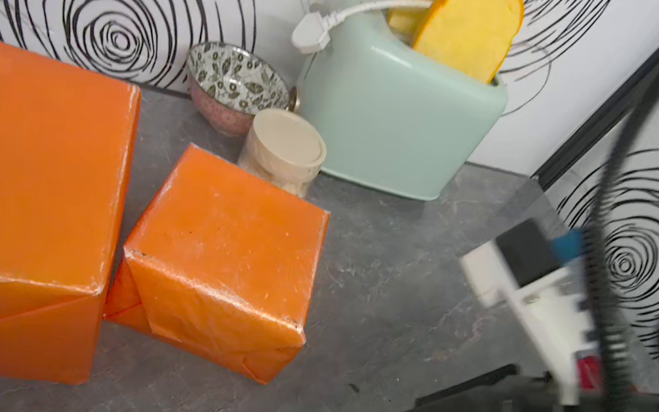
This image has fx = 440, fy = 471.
Tell me the distance between the camera and the spot at (482, 212).
(A) 690 millimetres
(B) 1361 millimetres
Answer: A
Tell me the distance between the spot at (658, 235) and the spot at (314, 151).
(A) 1221 millimetres
(B) 305 millimetres
(C) 153 millimetres
(D) 610 millimetres
Answer: D
Camera-wise, the spot at (658, 235) or the spot at (256, 390), which is closer?
(A) the spot at (658, 235)
(B) the spot at (256, 390)
Answer: B
What's the range from the camera to the spot at (175, 233)?
(A) 517 millimetres
(B) 180 millimetres
(C) 106 millimetres
(D) 305 millimetres
Answer: D
nearer the camera? the spot at (314, 151) or the spot at (531, 89)
(A) the spot at (314, 151)
(B) the spot at (531, 89)
Answer: A
how far away is the spot at (14, 178) from the camera in this shot
(A) 417 millimetres
(B) 241 millimetres
Answer: B
